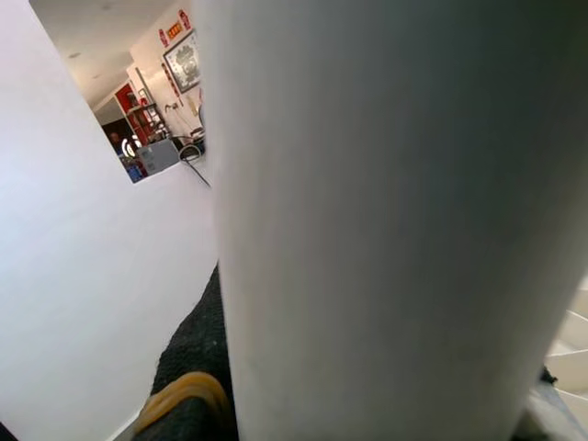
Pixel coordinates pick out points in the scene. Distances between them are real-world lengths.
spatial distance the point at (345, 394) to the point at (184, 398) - 0.03 m
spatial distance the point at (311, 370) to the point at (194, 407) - 0.02 m
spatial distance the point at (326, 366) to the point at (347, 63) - 0.04 m
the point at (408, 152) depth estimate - 0.04 m
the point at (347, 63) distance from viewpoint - 0.04 m
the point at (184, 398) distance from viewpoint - 0.06 m
